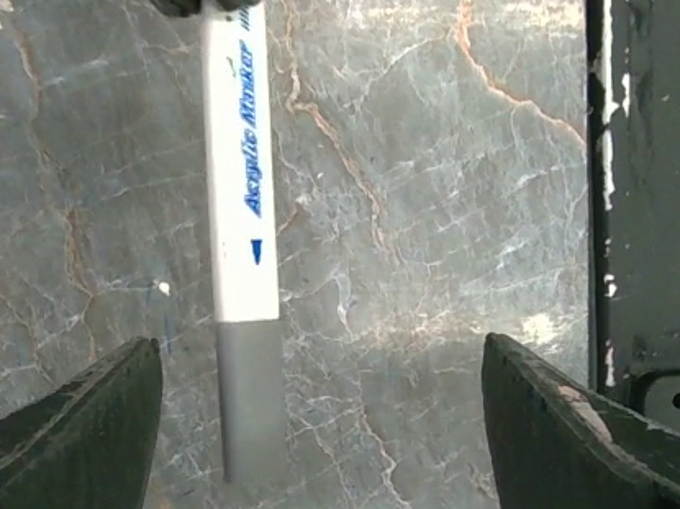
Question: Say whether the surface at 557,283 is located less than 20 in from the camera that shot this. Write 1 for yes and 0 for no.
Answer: 1

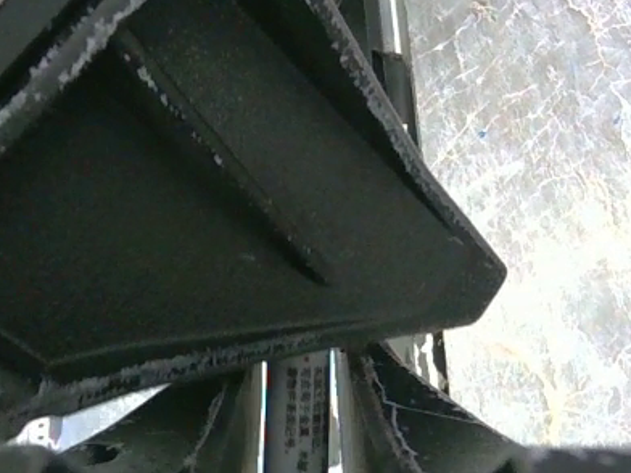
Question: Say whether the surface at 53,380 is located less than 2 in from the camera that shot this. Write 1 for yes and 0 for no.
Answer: 0

